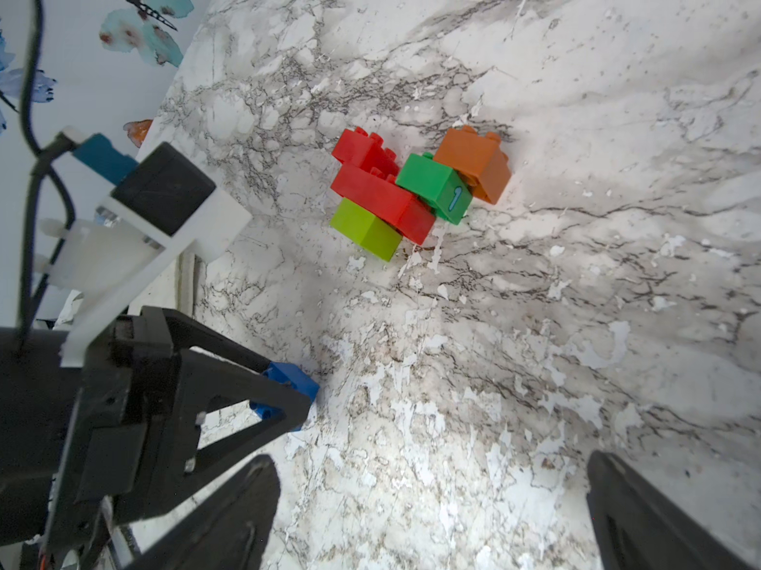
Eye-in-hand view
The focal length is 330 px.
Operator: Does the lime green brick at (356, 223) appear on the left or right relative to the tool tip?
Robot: My answer: left.
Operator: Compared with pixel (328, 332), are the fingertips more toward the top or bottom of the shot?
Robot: The fingertips are nearer the bottom of the shot than pixel (328, 332).
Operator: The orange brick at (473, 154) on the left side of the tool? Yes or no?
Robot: no
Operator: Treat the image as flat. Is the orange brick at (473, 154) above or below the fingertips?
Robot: In the image, the orange brick at (473, 154) is above the fingertips.
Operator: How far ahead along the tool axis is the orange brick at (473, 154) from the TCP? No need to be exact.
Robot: That'd be 5 in.
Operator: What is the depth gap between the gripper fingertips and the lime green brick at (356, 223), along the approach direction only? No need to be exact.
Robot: Something like 5 in.
